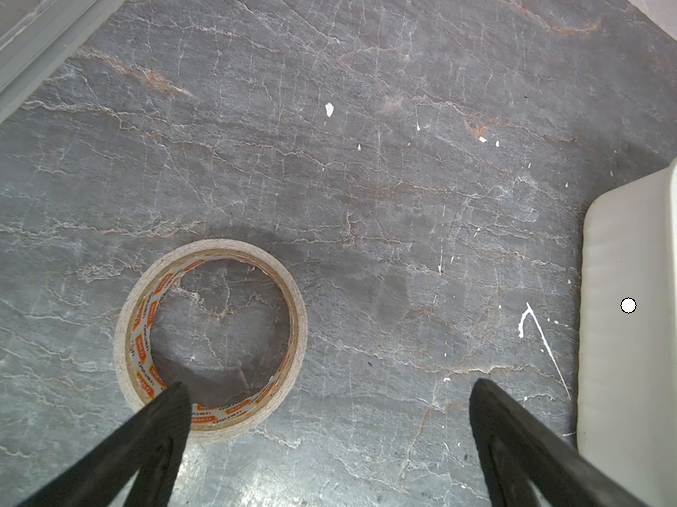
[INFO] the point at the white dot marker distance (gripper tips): 21.6cm
